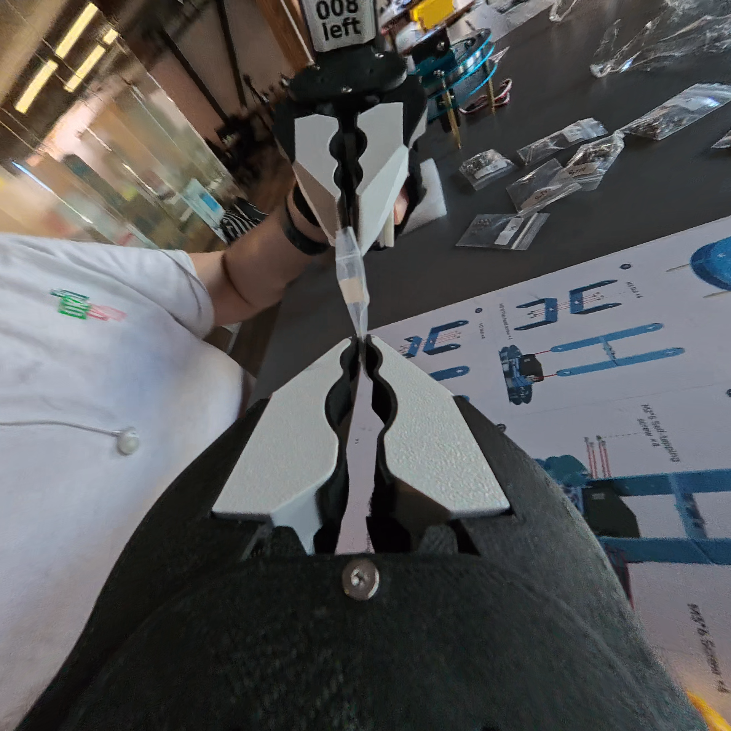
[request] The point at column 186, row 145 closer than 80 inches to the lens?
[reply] No
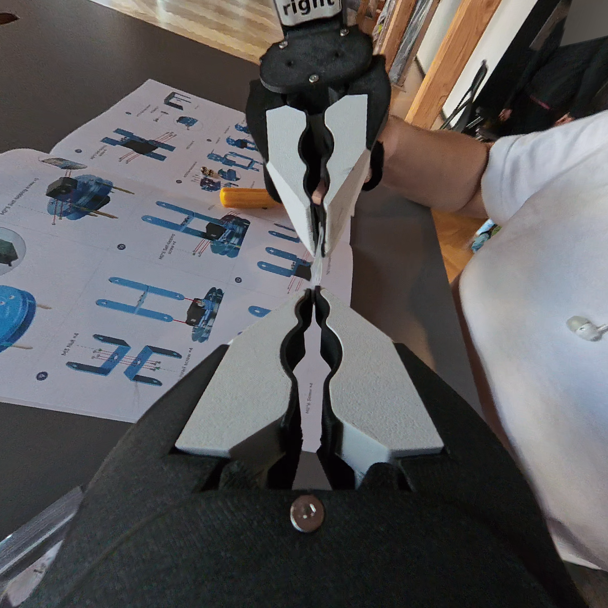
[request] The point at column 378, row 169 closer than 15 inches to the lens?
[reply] Yes
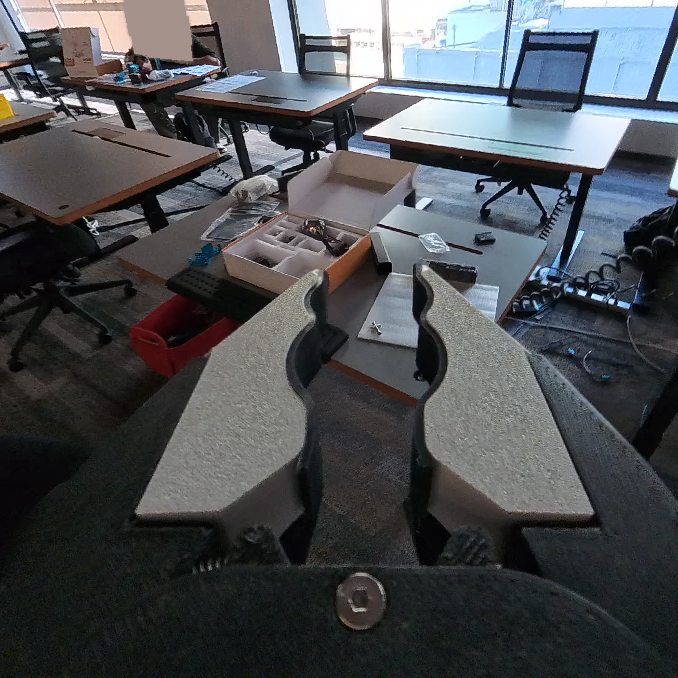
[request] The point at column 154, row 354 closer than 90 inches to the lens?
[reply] Yes
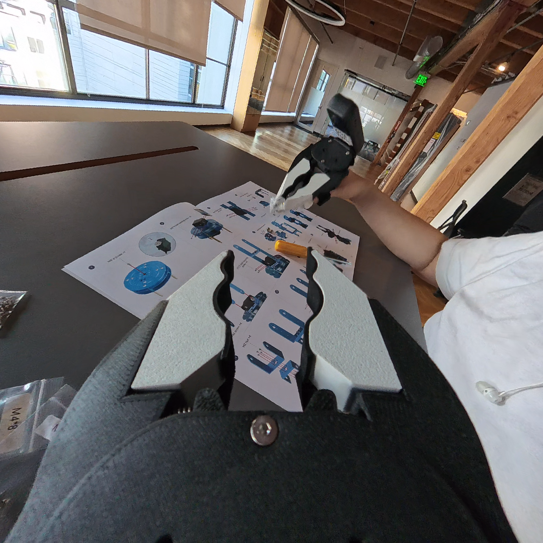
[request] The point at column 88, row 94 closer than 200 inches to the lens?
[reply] Yes
